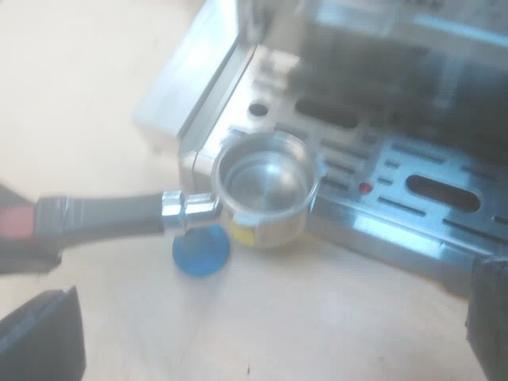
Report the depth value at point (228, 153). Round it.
Looks like 31 cm.
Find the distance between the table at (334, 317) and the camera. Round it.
The depth is 40 cm.
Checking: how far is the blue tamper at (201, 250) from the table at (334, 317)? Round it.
About 12 cm.
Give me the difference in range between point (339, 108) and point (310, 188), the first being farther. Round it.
Around 13 cm, I think.
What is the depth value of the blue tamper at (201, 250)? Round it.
It's about 40 cm away.
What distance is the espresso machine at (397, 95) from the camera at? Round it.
I'd estimate 41 cm.
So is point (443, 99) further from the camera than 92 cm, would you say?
nope
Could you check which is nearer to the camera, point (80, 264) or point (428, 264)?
That would be point (428, 264).
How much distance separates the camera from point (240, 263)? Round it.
Somewhere near 42 cm.
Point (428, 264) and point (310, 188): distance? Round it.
About 14 cm, straight-line.
